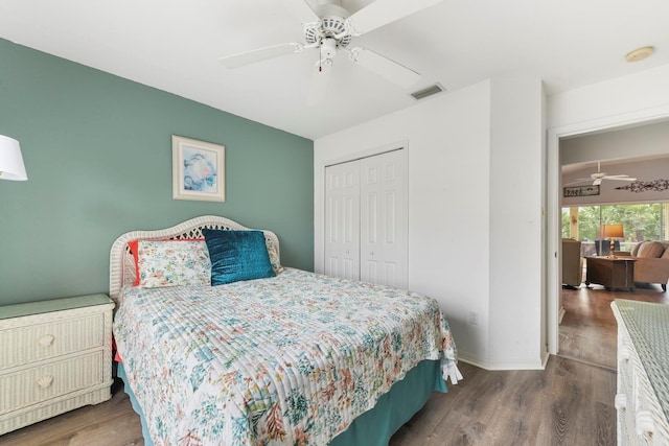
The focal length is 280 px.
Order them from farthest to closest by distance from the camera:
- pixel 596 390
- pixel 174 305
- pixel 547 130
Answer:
pixel 547 130 > pixel 596 390 > pixel 174 305

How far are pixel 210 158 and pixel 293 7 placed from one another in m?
1.98

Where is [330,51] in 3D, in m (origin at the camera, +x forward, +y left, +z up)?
(1.57, 0.02, 0.95)

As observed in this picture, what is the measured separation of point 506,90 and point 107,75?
10.9 feet

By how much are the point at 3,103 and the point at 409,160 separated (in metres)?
3.22

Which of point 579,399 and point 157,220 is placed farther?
point 157,220

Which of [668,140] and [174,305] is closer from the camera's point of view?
[174,305]

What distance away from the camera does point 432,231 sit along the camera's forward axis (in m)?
2.81

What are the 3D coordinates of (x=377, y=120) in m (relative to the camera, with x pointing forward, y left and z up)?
(3.30, -0.50, 1.19)

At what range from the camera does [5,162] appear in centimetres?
144

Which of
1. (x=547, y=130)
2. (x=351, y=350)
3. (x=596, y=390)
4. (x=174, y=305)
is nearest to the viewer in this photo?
(x=351, y=350)

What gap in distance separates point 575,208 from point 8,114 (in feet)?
32.1

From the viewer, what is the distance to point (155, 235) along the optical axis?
2.53 meters

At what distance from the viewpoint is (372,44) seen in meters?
1.96

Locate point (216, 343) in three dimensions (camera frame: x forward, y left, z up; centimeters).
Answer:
(118, 49, -50)

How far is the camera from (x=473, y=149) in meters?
2.53

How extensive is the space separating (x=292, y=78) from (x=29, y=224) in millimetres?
2220

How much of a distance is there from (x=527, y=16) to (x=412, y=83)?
746mm

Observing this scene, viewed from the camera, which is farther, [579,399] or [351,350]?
[579,399]

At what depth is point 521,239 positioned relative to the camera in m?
2.40

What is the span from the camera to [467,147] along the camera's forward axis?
2.56 meters

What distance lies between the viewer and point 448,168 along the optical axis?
269 centimetres

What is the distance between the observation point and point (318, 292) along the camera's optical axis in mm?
2016
